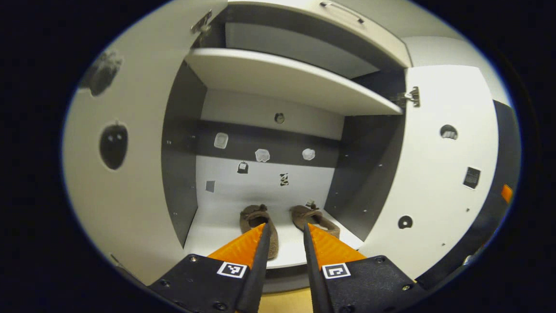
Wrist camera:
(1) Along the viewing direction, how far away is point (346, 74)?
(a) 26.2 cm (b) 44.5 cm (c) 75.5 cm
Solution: b
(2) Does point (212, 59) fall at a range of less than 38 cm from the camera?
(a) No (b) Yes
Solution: b
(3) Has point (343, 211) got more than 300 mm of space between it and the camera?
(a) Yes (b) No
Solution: a
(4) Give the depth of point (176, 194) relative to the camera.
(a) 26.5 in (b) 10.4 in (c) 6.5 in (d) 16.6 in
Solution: b
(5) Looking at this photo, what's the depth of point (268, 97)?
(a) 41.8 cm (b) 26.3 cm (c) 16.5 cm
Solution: a
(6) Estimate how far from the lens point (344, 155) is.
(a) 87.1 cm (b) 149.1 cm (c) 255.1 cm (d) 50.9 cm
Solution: d
